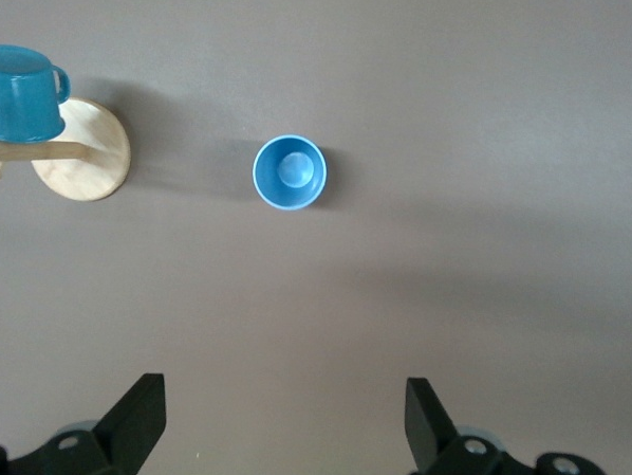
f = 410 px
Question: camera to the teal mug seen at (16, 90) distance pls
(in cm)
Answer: 36.8

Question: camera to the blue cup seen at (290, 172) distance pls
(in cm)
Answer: 53.6

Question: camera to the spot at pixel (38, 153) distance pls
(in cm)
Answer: 44.0

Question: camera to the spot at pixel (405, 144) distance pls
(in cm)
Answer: 53.0

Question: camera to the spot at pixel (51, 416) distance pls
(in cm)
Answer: 61.8

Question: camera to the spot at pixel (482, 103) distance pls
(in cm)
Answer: 51.9

